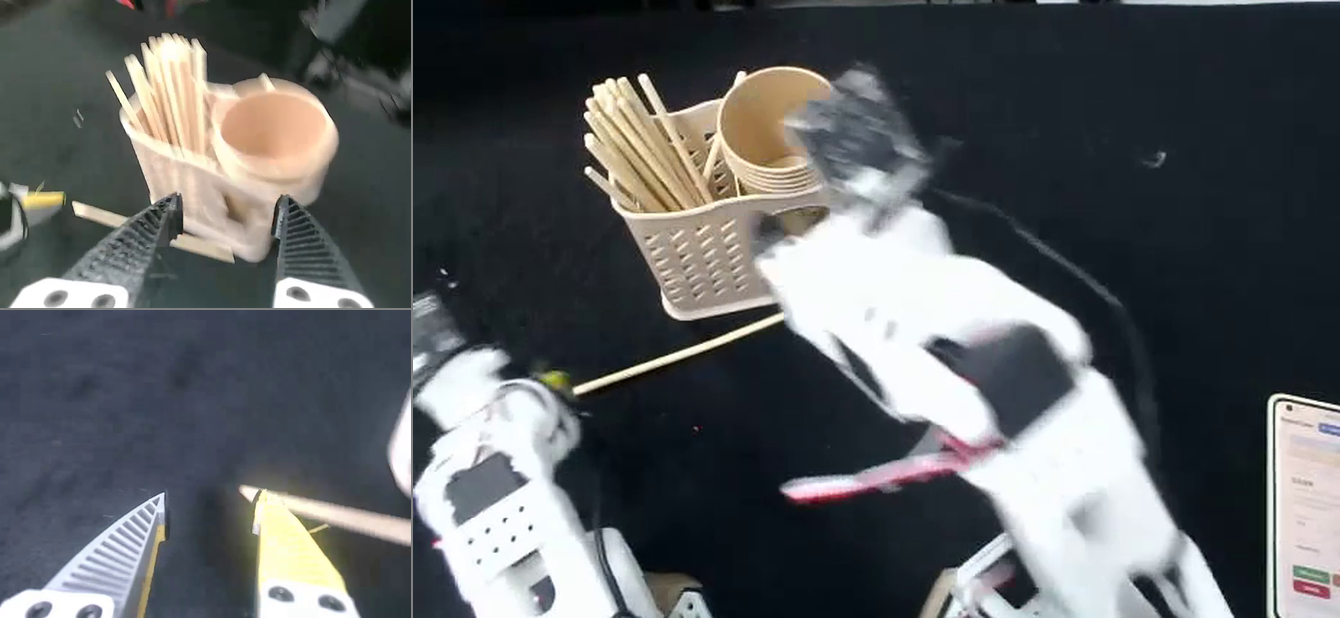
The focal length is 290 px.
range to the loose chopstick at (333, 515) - 16.3 cm.
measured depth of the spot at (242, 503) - 16.2 cm.
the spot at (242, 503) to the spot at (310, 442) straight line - 5.3 cm.
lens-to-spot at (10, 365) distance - 16.5 cm.
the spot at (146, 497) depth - 15.9 cm.
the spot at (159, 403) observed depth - 16.7 cm.
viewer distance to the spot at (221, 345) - 17.5 cm.
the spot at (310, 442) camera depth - 17.0 cm.
